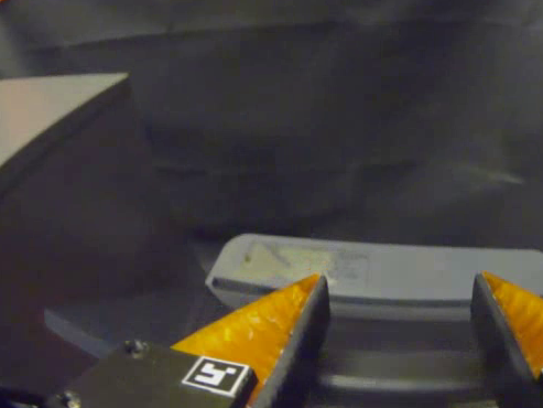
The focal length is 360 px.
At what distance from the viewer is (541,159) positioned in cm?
53.0

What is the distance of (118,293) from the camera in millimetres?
276

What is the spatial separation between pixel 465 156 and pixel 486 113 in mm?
112

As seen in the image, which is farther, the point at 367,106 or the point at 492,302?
the point at 367,106

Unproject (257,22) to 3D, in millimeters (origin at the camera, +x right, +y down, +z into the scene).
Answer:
(-43, -308, 493)

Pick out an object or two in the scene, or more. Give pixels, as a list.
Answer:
- washing machine (388, 380)
- raised lid (13, 182)

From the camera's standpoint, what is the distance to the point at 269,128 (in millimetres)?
656

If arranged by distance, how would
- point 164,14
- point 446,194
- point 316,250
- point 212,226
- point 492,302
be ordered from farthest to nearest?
point 212,226 > point 446,194 > point 164,14 > point 316,250 > point 492,302

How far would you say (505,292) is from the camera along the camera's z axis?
0.371 ft

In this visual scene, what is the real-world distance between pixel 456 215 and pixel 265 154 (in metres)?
0.431

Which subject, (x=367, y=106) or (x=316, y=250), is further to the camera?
(x=367, y=106)

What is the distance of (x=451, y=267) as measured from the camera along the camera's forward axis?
314 mm

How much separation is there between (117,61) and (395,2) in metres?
0.508

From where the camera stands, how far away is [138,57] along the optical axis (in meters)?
0.579

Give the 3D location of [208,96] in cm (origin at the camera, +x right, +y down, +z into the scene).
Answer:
(-12.2, -20.9, 61.9)

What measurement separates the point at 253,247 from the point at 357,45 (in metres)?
0.376

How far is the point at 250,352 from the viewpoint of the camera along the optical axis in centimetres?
10.2

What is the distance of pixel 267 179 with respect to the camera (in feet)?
2.501
